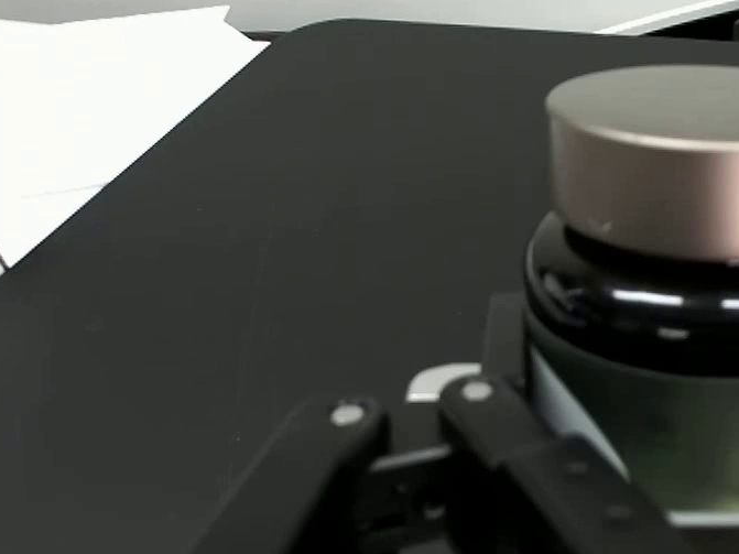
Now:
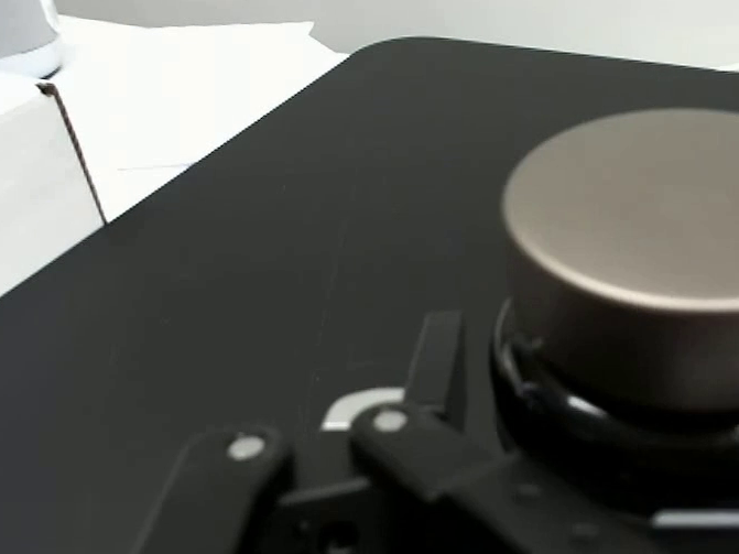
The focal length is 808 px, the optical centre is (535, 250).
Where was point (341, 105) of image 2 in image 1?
[259, 106]
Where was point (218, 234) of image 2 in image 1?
[130, 272]
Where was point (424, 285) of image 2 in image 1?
[351, 317]
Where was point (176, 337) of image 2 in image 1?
[87, 400]
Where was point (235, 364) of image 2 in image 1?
[151, 427]
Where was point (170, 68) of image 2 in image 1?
[75, 72]
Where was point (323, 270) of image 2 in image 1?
[243, 307]
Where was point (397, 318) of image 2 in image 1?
[323, 359]
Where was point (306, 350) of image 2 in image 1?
[227, 405]
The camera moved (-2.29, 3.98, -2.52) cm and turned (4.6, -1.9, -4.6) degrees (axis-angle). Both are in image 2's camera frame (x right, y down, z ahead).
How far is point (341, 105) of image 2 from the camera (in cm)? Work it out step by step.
Match in image 1: (259, 106)
Lens distortion: small
Without the rotation = (259, 106) rotated by (-4.6, 1.9, 4.6) degrees = (301, 153)
Shift in y = 153 − 105 = 48 px
Pixels from centre = 153 − 250 = -97 px
Depth = (focal length × move down − pixels from centre × move ahead) / shift = (808 × 3.98 − (-97) × (-2.52)) / 48 = (3215.84 − 244.44) / 48 = 2971.4 / 48 = 61.9 cm
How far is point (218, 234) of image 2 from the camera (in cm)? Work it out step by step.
Match in image 1: (130, 272)
Lens distortion: small
Without the rotation = (130, 272) rotated by (-4.6, 1.9, 4.6) degrees = (158, 305)
Shift in y = 305 − 234 = 71 px
Pixels from centre = 305 − 250 = 55 px
Depth = (focal length × move down − pixels from centre × move ahead) / shift = (808 × 3.98 − 55 × (-2.52)) / 71 = (3215.84 − (-138.6)) / 71 = 3354.44 / 71 = 47.2 cm
